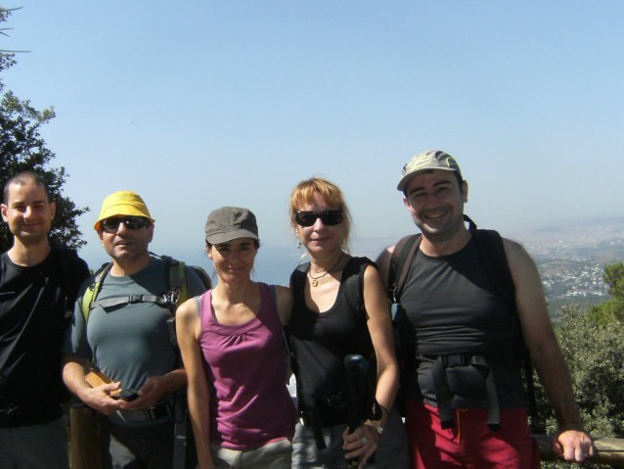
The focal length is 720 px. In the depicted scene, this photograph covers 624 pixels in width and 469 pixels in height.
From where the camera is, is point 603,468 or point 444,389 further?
point 603,468

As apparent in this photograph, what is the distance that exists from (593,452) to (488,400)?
1.57 ft

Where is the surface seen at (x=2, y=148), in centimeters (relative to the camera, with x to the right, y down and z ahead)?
(-637, -176, 1472)

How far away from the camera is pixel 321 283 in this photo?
2.74 m

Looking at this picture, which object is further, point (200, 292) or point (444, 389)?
point (200, 292)

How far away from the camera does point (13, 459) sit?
2.98m

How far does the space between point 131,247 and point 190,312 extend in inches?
17.4

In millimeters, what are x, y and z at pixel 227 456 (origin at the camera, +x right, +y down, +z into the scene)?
(-322, 846, 2678)

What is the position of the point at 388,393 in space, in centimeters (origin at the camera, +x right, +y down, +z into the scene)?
(28, 57, 257)

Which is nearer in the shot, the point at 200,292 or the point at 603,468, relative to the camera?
the point at 200,292

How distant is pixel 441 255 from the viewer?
2.78m

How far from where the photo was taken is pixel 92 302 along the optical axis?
2961 millimetres

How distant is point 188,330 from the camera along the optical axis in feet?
9.01

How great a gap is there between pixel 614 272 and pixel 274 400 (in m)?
25.0

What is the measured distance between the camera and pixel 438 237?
2777 millimetres

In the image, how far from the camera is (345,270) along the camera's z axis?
270 cm

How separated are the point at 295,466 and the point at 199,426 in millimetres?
397

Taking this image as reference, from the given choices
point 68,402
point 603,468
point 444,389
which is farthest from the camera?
point 603,468

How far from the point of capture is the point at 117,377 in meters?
2.87

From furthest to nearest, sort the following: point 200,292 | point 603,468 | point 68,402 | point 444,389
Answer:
point 603,468 > point 68,402 > point 200,292 > point 444,389

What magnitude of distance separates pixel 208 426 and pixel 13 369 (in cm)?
90

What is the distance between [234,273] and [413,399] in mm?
841

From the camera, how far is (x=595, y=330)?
18.1m
